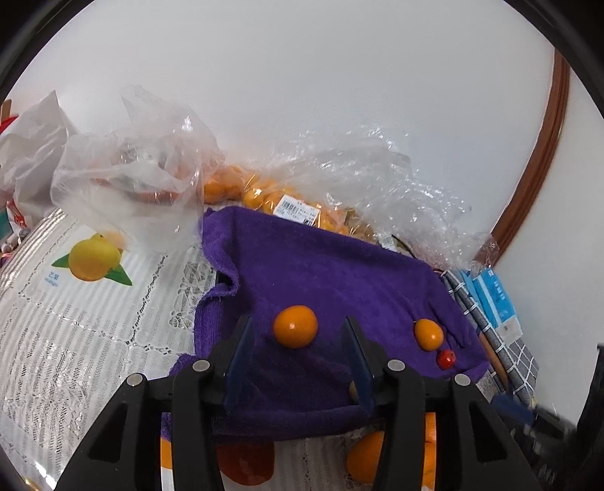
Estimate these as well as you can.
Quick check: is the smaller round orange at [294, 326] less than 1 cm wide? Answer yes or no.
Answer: no
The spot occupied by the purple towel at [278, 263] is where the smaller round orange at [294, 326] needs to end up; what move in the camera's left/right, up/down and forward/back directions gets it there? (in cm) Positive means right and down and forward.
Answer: [-1.9, -4.4, 8.7]
